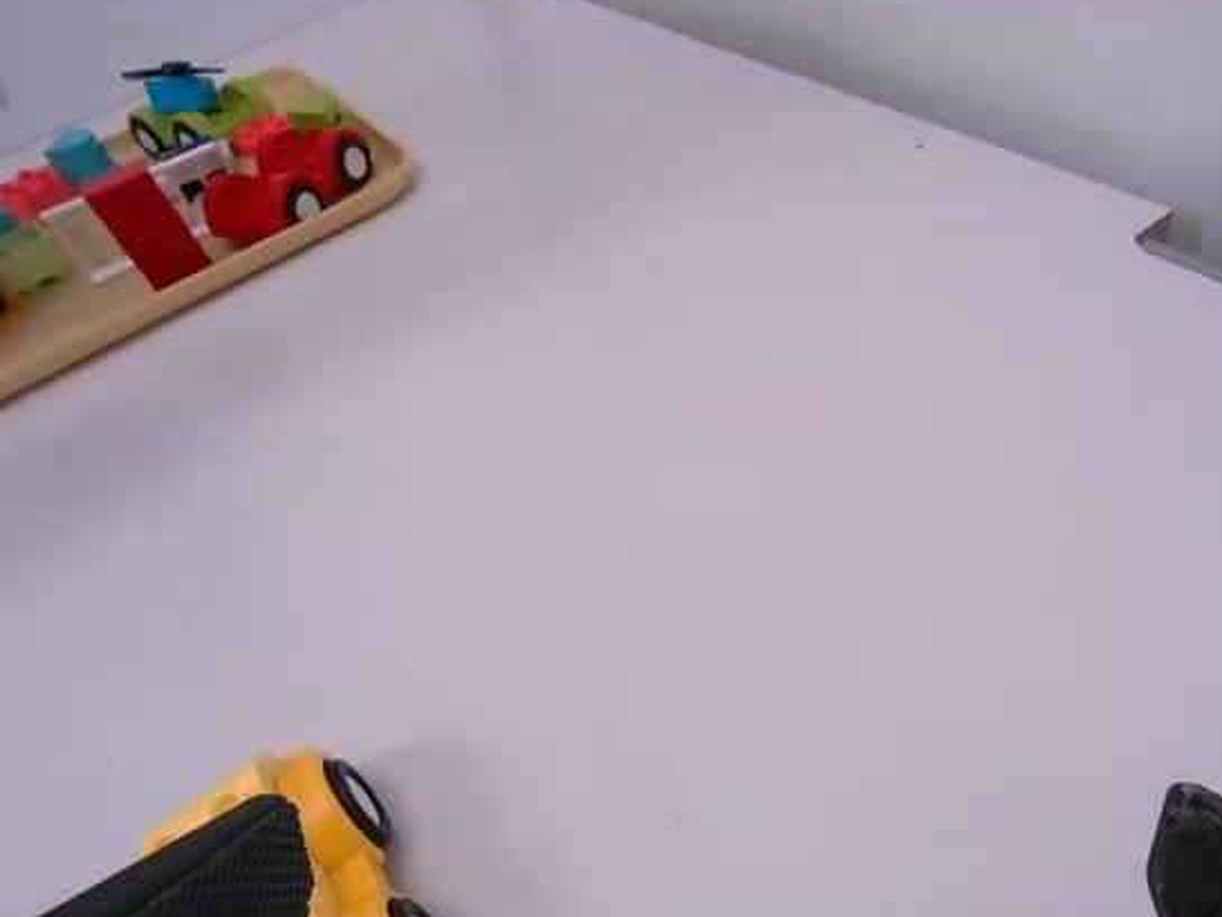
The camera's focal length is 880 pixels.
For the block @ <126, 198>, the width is 0.030 metres.
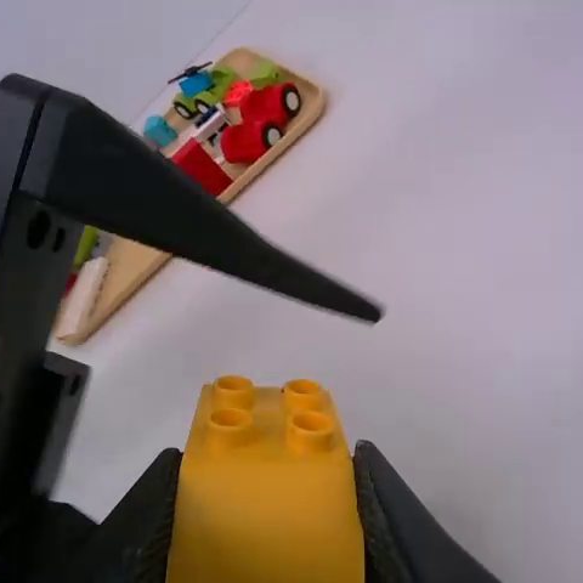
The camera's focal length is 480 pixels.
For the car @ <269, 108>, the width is 0.093 metres.
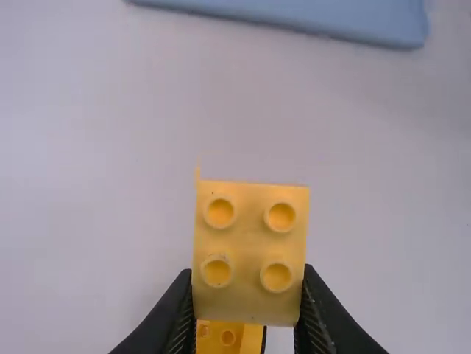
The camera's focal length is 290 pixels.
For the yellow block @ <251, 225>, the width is 0.030 metres.
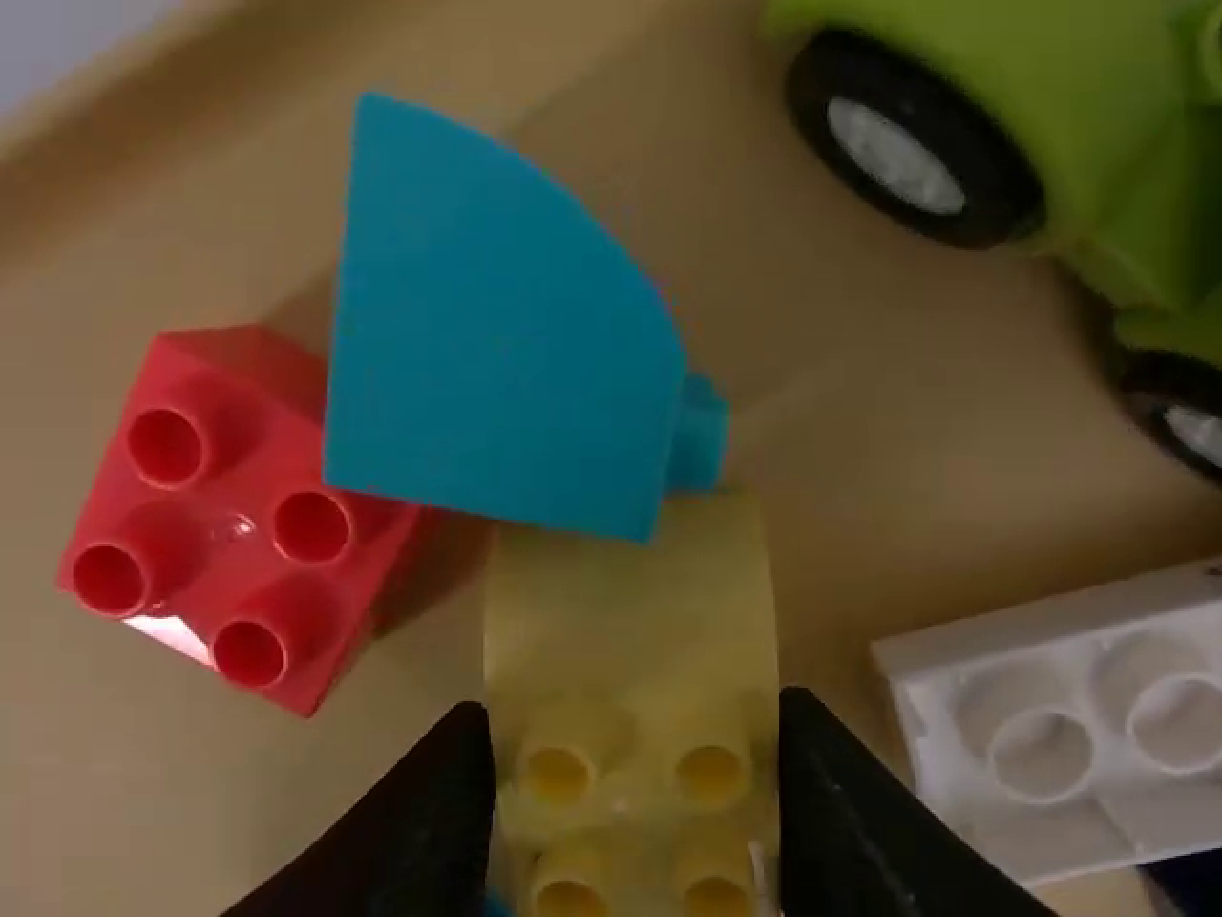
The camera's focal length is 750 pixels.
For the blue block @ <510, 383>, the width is 0.029 metres.
